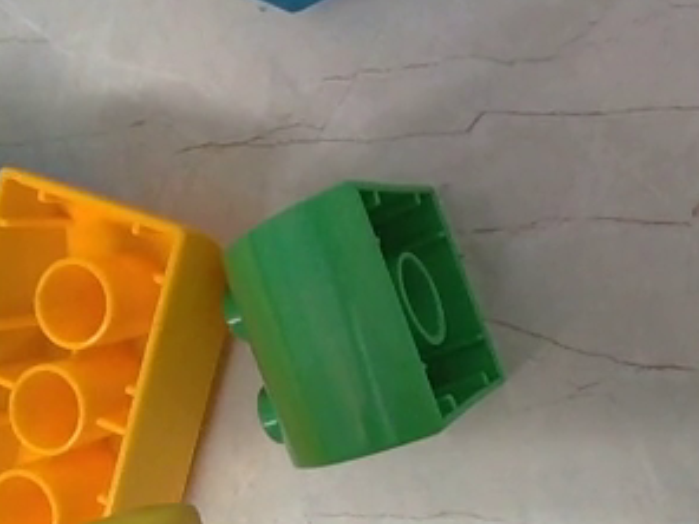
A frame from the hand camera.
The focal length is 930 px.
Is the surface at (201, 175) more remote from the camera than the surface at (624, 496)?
yes
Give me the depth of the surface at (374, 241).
11.0 cm
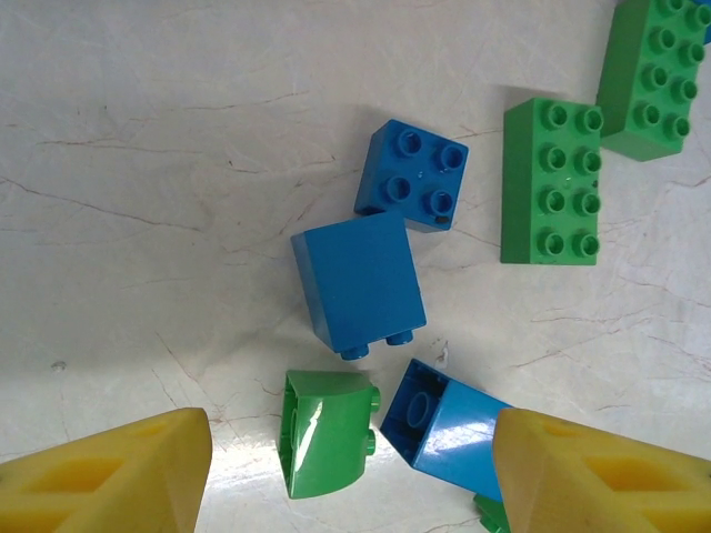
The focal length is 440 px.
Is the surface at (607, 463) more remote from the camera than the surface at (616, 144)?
no
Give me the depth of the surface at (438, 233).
17.5 cm
